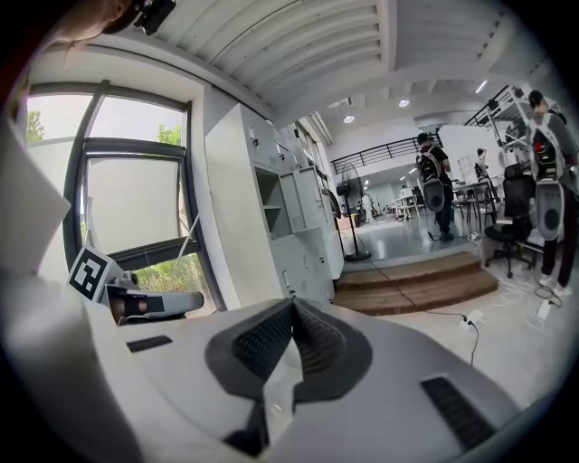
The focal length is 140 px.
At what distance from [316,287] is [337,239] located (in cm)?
89.9

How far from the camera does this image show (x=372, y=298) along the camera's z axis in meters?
1.188

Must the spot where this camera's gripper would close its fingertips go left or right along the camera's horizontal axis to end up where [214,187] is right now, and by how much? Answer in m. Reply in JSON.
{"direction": "left", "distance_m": 0.520}

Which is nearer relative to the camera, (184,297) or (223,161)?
(184,297)

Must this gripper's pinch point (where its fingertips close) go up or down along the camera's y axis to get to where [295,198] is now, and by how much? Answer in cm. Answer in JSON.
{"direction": "up", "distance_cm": 27.8}

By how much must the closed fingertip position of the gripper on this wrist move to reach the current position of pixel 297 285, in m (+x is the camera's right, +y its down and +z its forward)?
(0.034, 0.285, 0.721)

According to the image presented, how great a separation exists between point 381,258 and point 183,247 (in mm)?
2119

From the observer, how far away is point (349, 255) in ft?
6.739

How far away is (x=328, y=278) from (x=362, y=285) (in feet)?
1.376

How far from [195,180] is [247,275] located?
885 mm

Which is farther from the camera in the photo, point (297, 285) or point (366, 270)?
point (366, 270)

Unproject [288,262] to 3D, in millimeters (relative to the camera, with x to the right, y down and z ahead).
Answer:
(-28, 182, 790)

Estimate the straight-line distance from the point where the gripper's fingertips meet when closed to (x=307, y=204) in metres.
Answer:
0.823

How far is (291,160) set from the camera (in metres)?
1.122

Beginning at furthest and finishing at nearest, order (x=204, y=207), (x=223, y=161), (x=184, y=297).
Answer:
1. (x=204, y=207)
2. (x=223, y=161)
3. (x=184, y=297)

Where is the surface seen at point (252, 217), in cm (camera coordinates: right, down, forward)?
(-21.0, -7.5, 69.6)

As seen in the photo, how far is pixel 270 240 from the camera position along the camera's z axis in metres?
0.696

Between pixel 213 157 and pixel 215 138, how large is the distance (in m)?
0.139

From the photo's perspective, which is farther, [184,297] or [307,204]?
[307,204]

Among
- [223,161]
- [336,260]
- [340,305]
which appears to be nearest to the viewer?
[223,161]

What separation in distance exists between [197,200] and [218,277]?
2.135ft

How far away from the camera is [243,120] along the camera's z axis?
2.141 feet

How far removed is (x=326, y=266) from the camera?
136.2 centimetres

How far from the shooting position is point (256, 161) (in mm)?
703

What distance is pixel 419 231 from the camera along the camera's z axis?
2110 millimetres

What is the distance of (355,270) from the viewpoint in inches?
67.27

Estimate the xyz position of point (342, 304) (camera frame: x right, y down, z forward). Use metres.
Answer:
(0.512, 0.752, 1.273)
